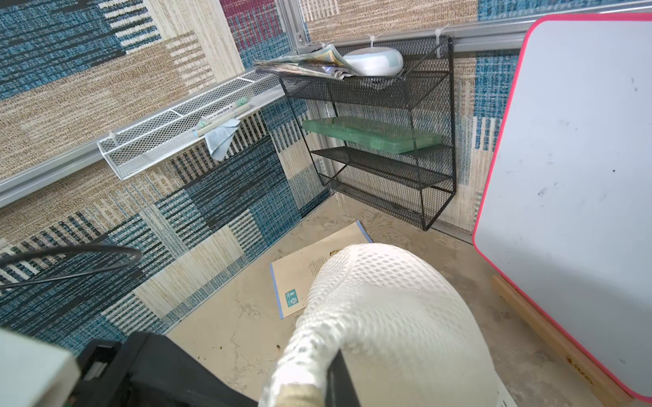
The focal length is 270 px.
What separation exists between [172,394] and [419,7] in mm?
558

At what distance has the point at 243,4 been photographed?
23.58 inches

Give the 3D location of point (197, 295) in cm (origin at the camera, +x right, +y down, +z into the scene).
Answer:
(-35.5, 23.5, 72.8)

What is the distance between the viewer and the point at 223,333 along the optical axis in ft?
1.940

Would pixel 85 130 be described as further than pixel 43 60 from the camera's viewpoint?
Yes

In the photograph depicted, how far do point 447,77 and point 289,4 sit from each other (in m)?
0.423

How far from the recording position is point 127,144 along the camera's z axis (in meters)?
0.446

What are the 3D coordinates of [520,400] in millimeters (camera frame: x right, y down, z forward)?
(273, 259, 379)

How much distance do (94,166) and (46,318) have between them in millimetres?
307

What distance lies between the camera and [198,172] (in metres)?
0.639

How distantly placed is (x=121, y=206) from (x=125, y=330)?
0.294 metres

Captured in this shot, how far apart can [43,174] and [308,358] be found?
24.28 inches

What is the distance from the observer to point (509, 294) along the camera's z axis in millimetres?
441

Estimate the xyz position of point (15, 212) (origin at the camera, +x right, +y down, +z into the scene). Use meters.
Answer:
(-0.540, 0.016, 0.457)

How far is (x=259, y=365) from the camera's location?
515 mm

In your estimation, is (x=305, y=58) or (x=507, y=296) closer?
(x=305, y=58)

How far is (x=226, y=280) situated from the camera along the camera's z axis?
0.778 meters

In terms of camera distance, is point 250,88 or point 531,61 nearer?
point 531,61

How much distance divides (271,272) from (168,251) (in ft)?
0.828

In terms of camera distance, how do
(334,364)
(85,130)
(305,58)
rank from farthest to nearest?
1. (85,130)
2. (305,58)
3. (334,364)

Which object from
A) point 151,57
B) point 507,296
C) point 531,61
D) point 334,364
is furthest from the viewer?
point 151,57

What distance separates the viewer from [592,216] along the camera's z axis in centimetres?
31.7

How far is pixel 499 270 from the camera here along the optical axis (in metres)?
0.469
